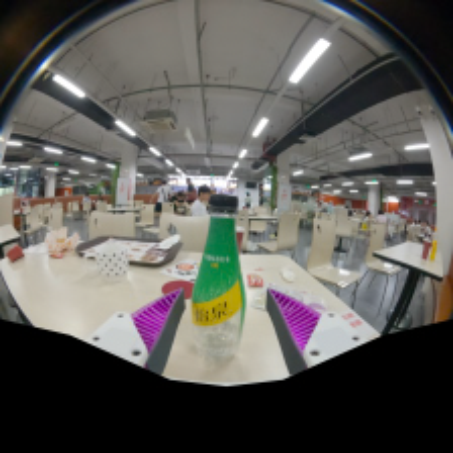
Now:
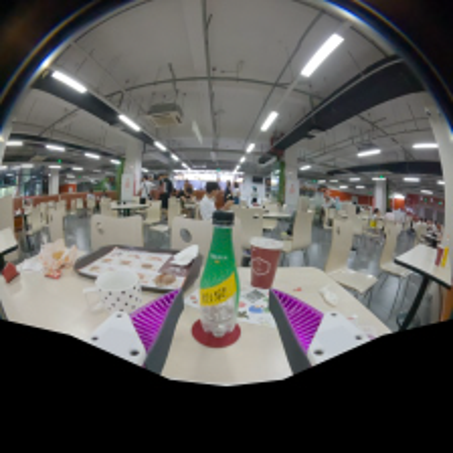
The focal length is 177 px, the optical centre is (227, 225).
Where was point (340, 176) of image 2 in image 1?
[333, 181]
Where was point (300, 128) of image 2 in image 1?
[291, 134]
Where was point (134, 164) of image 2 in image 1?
[129, 169]
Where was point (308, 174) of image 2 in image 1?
[300, 180]
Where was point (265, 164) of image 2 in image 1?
[258, 170]
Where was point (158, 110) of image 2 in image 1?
[153, 116]
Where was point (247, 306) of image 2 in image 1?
hidden
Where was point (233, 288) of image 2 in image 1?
moved
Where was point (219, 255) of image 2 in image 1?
moved
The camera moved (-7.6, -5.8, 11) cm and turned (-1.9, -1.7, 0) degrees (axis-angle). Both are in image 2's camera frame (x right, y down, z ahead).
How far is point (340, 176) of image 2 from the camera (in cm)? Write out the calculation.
Same point in image 1: (333, 181)
Lens distortion: too large to triangulate
Estimated depth ≈ 677.7 cm
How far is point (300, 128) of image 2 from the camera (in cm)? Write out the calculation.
Same point in image 1: (291, 134)
Lens distortion: too large to triangulate
Estimated depth ≈ 410.9 cm
